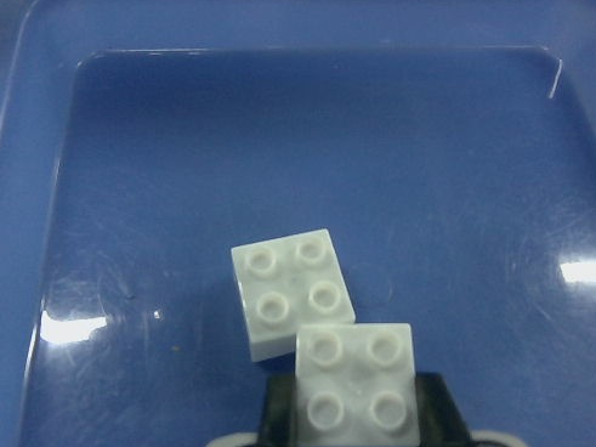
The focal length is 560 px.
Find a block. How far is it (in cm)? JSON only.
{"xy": [290, 278], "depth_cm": 17.1}
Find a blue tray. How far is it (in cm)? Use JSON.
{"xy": [484, 123], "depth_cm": 23.7}
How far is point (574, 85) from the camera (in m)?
0.252
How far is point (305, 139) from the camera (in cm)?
22.5
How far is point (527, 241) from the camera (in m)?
0.208
